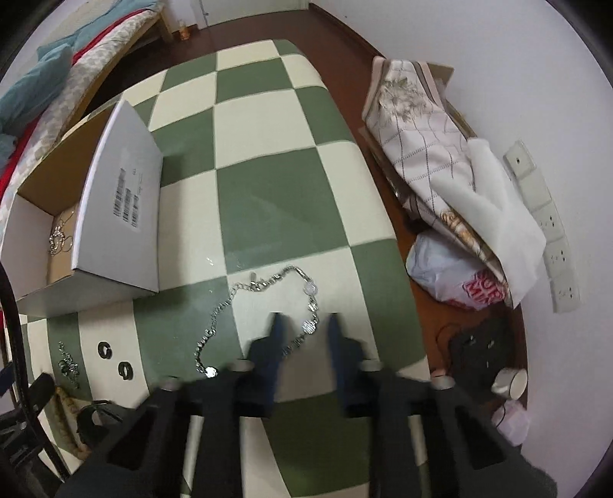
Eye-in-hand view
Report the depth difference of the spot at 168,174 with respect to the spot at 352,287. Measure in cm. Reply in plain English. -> Around 2.2 cm, I think.
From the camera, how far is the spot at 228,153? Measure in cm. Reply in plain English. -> It's 16.2 cm away.
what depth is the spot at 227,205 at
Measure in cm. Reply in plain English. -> Its depth is about 15.1 cm.
